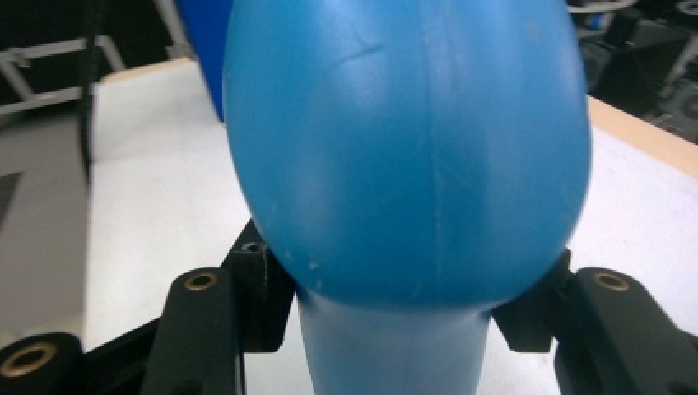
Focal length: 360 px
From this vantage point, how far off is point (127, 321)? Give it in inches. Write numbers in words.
ten inches
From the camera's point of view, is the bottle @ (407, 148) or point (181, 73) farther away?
point (181, 73)
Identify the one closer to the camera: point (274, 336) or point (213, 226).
point (274, 336)
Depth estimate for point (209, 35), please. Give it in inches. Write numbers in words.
fourteen inches
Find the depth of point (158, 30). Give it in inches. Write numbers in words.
seventy-two inches
